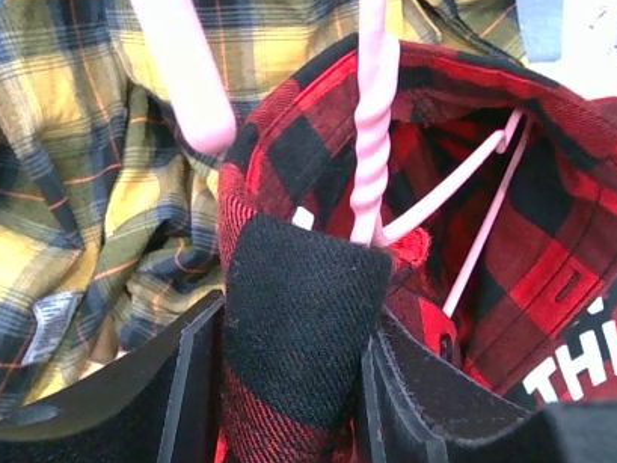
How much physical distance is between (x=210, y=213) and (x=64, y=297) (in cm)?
11.4

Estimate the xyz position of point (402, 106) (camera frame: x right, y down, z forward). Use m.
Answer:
(0.039, -0.051, 0.243)

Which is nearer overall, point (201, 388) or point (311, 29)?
point (201, 388)

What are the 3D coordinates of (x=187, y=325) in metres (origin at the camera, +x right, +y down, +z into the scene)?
(-0.024, 0.019, 0.118)

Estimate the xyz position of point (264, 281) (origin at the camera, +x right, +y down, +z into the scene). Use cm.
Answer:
(-0.8, 0.9, 10.8)

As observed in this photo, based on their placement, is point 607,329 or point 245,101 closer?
point 607,329

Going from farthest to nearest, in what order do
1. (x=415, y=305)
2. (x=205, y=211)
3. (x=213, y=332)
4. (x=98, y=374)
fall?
(x=205, y=211)
(x=415, y=305)
(x=213, y=332)
(x=98, y=374)

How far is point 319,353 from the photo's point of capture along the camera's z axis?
0.353 ft

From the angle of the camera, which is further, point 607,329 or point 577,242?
point 607,329

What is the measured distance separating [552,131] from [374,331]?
146 millimetres

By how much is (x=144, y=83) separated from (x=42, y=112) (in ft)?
0.245

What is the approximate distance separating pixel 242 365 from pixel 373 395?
0.086ft

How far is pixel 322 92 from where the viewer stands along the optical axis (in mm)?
210

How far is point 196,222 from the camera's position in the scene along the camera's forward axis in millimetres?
423

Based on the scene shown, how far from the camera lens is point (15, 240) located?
1.309 ft

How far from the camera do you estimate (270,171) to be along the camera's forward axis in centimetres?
18.1

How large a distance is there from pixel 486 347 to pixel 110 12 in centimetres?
35.2

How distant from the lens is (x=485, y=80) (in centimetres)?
22.2

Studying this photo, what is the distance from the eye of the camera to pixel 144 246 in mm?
421

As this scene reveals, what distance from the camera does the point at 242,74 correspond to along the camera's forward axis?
463 mm

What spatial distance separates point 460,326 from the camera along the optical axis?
26.4 cm

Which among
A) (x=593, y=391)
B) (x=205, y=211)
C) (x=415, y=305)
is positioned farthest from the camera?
(x=205, y=211)
